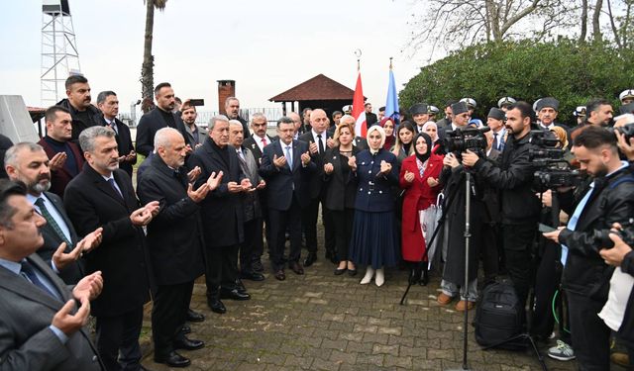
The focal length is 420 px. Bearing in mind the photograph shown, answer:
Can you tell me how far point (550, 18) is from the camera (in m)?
16.7

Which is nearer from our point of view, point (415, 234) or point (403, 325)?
point (403, 325)

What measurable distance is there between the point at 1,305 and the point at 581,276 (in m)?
3.32

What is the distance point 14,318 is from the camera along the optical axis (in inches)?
69.6

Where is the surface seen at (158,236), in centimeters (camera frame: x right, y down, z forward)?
(-137, 45, 362)

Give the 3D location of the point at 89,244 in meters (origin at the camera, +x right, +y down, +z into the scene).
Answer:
(-1.42, 0.37, 2.61)

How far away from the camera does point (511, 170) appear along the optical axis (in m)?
3.96

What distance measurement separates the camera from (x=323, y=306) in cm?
496

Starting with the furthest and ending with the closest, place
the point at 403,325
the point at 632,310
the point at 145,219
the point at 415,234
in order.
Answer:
1. the point at 415,234
2. the point at 403,325
3. the point at 145,219
4. the point at 632,310

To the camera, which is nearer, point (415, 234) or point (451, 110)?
point (415, 234)

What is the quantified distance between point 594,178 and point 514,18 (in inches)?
597

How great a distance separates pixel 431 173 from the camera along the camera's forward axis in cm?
539

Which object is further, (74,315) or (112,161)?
(112,161)

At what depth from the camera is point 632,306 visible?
2436 mm

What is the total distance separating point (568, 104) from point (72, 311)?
10.8 meters

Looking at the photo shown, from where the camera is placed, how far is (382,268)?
5742 millimetres

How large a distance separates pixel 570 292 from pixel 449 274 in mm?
2023

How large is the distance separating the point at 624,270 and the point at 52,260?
334 centimetres

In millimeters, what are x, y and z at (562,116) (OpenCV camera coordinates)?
(5862, -1658, 9992)

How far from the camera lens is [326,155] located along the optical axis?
6.10 m

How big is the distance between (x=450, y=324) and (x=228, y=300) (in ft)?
8.67

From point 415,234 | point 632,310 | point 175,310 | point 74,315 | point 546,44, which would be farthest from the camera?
point 546,44

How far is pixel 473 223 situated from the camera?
4781 mm
